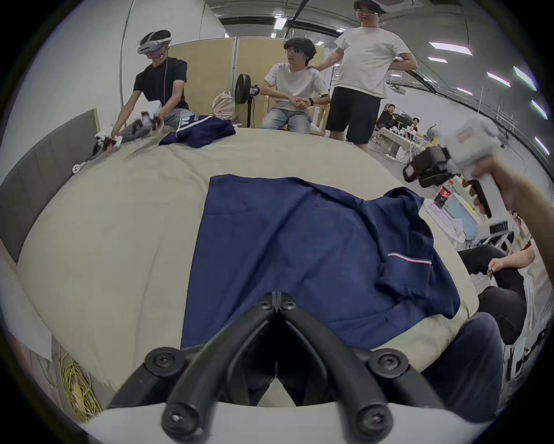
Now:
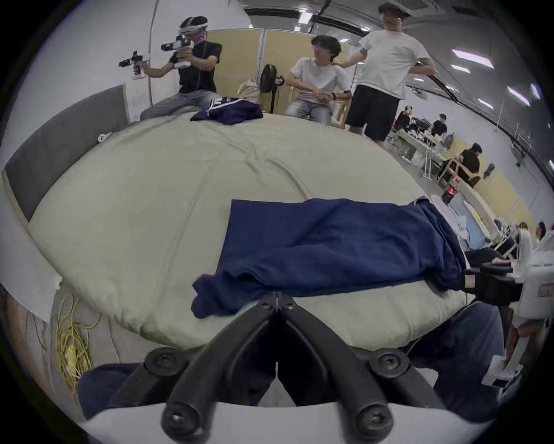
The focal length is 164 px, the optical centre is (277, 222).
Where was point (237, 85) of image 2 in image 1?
[212, 99]
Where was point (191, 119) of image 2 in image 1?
[160, 143]
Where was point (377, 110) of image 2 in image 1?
[357, 111]
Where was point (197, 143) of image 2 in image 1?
[159, 177]
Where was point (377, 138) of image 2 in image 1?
[359, 142]
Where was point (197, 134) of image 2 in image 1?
[161, 163]
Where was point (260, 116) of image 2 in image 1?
[233, 133]
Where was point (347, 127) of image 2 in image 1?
[327, 132]
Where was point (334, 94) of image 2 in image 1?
[312, 99]
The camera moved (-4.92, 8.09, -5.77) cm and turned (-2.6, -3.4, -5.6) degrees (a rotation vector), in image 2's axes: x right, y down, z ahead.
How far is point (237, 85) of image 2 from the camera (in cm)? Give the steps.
Match in image 1: (212, 99)
Lens distortion: too large to triangulate
Estimated depth ≈ 145.2 cm
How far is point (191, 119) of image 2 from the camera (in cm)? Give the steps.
Match in image 1: (160, 143)
Lens distortion: too large to triangulate
Estimated depth ≈ 72.6 cm
